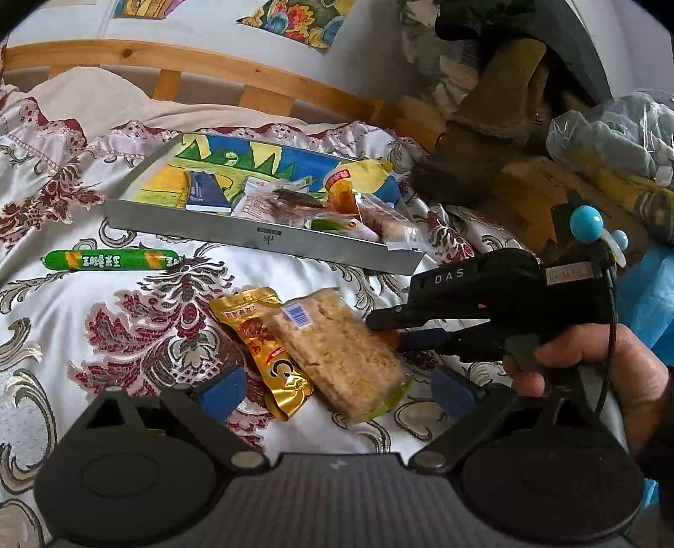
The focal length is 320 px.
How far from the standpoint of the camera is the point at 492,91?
1.165 feet

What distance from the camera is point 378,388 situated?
0.687ft

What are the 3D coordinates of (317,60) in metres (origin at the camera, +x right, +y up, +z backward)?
(-0.054, 0.558, -0.596)

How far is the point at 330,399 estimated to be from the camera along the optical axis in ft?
0.64

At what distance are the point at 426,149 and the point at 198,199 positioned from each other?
472 millimetres

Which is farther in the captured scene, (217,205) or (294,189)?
(294,189)

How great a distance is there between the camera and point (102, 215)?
259 mm

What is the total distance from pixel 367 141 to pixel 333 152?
71 millimetres

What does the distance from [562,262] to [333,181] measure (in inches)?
10.45

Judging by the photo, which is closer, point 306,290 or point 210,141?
point 306,290

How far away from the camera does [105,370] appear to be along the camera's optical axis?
147mm

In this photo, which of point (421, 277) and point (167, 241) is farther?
point (167, 241)

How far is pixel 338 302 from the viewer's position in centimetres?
25.9

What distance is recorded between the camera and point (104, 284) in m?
0.19

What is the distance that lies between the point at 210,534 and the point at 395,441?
16.4 cm

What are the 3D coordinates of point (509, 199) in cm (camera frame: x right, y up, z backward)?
(29.6, 16.3, -47.3)

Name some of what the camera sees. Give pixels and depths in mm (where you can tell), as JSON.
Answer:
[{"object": "wooden bed rail", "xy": [210, 70], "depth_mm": 468}, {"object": "white wall", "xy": [202, 38]}, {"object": "blue sleeve", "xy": [650, 295]}]

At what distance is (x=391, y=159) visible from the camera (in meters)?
0.53
